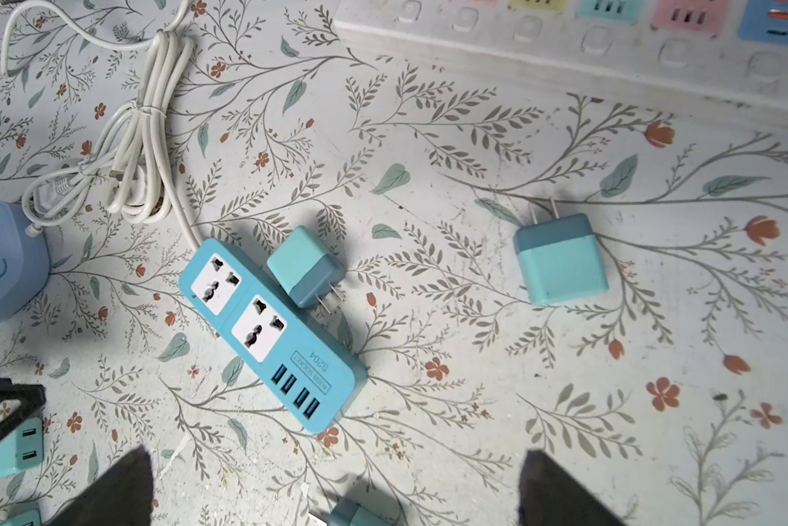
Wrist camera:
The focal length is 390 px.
<question>Which direction, left or right, must x grow across the image so that the white power strip @ (716, 41) gets a larger x than the blue power strip @ (308, 369)?</question>
<answer>right</answer>
<question>Would the left-right distance between the blue power strip @ (308, 369) and the white power strip @ (716, 41) start shrinking if the blue power strip @ (308, 369) rolled toward the right of the picture?</question>
<answer>yes</answer>
